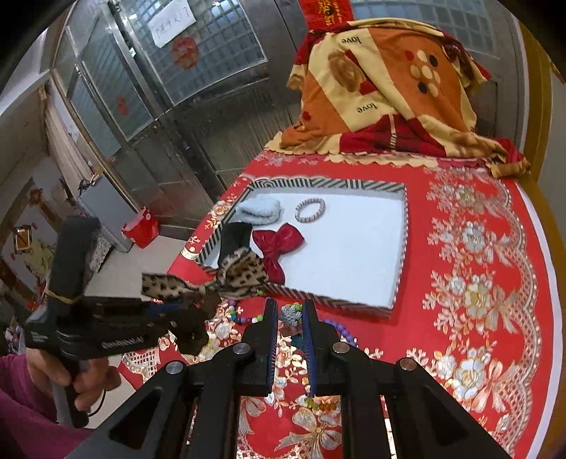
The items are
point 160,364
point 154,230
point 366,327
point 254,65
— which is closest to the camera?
point 366,327

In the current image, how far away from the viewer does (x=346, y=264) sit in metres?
0.31

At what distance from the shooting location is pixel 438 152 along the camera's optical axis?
1.258ft

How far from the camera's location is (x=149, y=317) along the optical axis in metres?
0.14

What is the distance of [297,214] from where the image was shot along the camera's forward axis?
0.40m

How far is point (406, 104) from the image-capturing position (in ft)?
1.27

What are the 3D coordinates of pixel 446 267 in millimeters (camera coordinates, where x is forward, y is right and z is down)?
(250, 231, 24)

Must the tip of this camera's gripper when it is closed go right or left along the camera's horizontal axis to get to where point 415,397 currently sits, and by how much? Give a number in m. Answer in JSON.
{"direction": "right", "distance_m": 0.037}

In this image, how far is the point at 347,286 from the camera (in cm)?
28.7

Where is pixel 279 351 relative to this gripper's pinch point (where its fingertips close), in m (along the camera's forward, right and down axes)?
(0.133, -0.008, 0.095)

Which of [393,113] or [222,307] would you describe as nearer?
[222,307]

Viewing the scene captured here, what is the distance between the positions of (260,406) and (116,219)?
288.1 cm

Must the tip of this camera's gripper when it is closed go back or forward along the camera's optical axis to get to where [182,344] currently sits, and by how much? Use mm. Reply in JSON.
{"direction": "forward", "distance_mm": 64}

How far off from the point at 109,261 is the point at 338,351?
3499 millimetres

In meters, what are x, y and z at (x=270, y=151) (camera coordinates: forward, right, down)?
(0.628, -0.047, -0.308)

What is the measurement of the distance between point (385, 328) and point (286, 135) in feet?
1.97

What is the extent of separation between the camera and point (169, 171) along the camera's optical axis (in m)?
1.33

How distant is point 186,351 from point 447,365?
29.6 centimetres

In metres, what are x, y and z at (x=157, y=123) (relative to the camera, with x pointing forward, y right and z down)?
(0.916, -0.718, -0.714)

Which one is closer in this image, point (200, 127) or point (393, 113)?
point (393, 113)

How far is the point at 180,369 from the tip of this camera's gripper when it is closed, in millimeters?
79

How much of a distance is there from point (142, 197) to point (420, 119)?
8.344 feet

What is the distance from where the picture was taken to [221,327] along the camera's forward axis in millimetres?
311

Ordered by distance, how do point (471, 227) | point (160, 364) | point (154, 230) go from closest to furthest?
point (471, 227), point (160, 364), point (154, 230)

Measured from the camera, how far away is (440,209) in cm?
31.0

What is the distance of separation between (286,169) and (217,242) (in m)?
0.27

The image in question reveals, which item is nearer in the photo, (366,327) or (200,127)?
(366,327)
